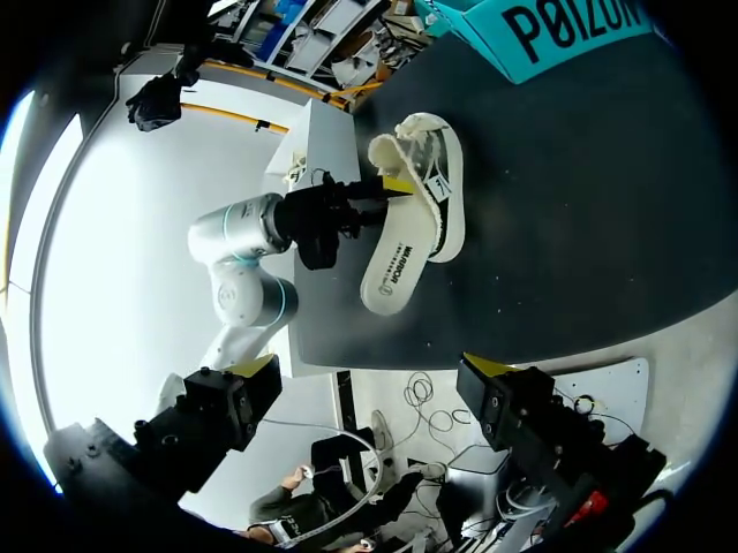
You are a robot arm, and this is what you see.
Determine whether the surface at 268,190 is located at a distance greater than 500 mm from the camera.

yes

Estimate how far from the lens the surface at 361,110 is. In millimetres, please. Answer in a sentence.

Looking through the camera, the surface at 361,110 is about 573 mm away.

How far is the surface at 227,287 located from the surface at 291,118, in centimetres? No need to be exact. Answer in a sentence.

The distance from the surface at 227,287 to the surface at 291,118 is 215 cm.

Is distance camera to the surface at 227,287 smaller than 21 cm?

no

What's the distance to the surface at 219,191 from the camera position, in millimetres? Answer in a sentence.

The surface at 219,191 appears at a camera distance of 1419 mm.

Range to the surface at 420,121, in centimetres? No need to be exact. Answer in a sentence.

The range from the camera to the surface at 420,121 is 31 cm.

